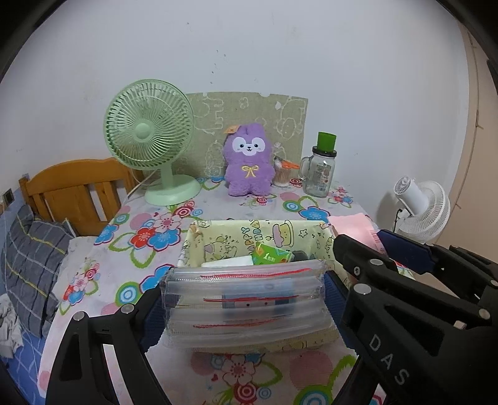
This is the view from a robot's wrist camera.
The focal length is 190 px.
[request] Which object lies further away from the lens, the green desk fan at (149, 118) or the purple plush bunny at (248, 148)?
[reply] the purple plush bunny
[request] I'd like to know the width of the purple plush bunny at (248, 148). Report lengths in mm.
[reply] ~119 mm
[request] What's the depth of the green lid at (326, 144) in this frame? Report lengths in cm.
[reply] ~46.3 cm
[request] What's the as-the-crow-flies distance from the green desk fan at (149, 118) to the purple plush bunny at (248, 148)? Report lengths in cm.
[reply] ~27.3 cm
